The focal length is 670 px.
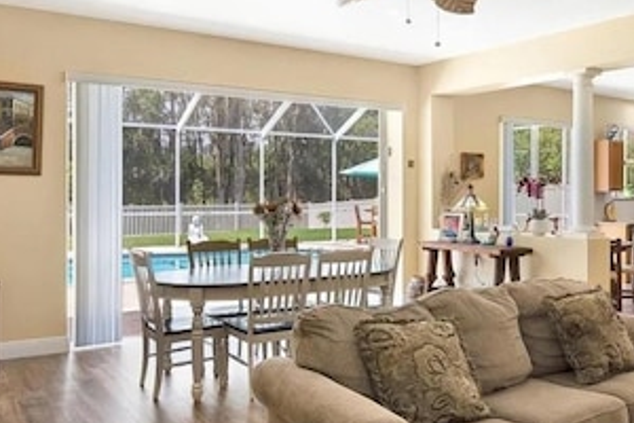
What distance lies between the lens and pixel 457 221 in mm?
7169

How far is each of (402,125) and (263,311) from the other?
4003 millimetres

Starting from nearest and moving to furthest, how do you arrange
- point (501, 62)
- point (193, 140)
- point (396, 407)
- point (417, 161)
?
1. point (396, 407)
2. point (501, 62)
3. point (417, 161)
4. point (193, 140)

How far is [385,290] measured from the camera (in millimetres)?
4980

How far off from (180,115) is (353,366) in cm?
701

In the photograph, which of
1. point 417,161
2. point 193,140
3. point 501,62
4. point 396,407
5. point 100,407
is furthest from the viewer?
point 193,140

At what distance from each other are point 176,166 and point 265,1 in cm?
433

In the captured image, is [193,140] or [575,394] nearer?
[575,394]

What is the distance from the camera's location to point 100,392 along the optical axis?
185 inches

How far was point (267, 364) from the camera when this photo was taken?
9.19 feet

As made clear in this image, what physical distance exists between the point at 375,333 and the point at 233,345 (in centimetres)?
345

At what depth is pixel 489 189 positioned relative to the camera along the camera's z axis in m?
8.59

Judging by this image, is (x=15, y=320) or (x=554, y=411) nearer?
(x=554, y=411)

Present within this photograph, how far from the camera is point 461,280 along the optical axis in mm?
7381

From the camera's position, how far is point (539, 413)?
2.66 m

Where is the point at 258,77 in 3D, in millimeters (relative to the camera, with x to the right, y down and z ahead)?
(-551, -1334, 6704)

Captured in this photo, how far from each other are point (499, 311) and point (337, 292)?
5.37ft

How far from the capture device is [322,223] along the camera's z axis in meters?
9.76

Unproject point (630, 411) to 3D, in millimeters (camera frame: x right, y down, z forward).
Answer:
(1399, 887, 2882)

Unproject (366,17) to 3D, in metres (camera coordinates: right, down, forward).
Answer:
(0.44, -1.65, 5.67)

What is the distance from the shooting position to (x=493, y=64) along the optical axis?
22.3 feet

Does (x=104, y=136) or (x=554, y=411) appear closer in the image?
(x=554, y=411)

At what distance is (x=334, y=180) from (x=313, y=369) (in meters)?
6.95
